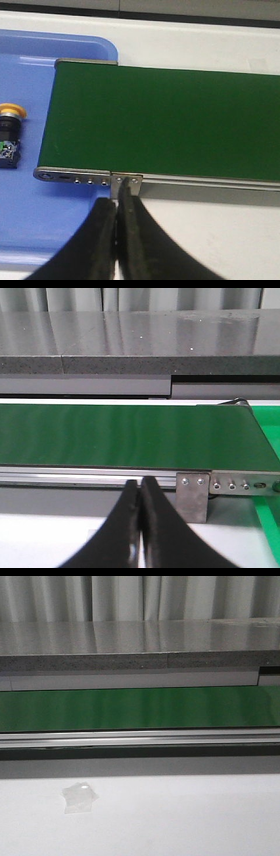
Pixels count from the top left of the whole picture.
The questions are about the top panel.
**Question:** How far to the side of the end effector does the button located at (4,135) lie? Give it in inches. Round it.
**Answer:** I'd say 5 inches left.

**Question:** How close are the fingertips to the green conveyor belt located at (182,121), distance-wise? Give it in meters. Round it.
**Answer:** About 0.27 meters.

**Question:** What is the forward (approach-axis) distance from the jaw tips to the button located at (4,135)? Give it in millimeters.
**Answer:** Close to 273 millimeters.

